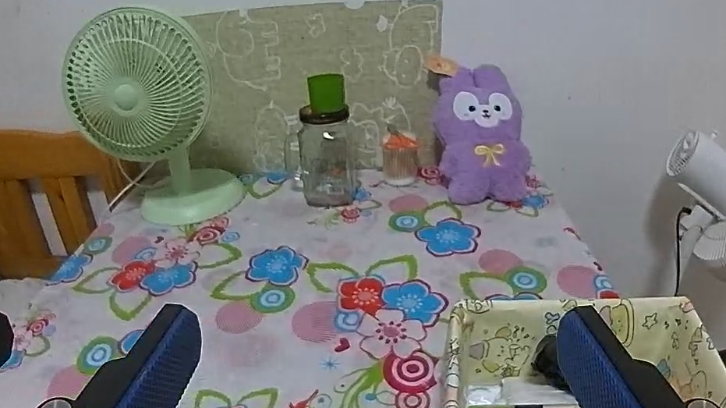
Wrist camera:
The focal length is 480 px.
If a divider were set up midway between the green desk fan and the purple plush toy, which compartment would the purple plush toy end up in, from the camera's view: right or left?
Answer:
Right
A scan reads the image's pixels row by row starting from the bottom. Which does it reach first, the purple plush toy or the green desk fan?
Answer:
The purple plush toy
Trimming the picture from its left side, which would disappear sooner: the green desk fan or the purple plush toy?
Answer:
The green desk fan
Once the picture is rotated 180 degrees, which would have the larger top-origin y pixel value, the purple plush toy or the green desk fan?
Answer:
The green desk fan
